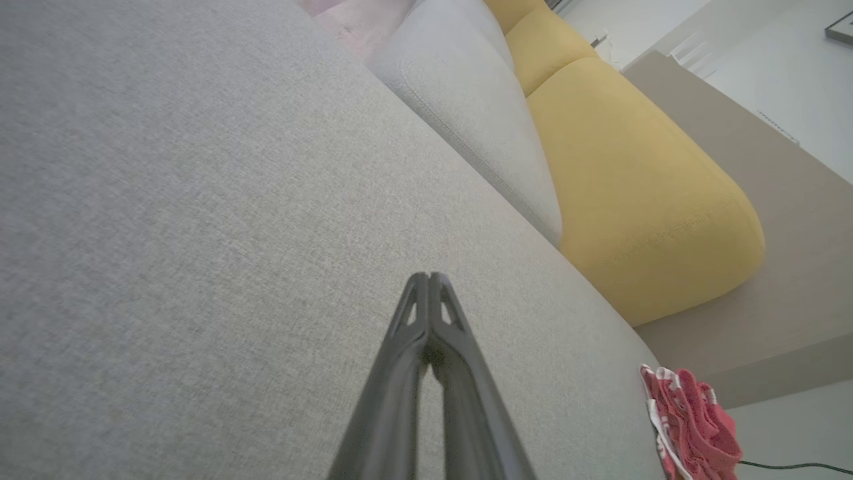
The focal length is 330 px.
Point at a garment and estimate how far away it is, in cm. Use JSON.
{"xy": [689, 423], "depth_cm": 41.5}
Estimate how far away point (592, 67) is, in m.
1.276
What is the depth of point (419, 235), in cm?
27.5
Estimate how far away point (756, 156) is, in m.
0.902
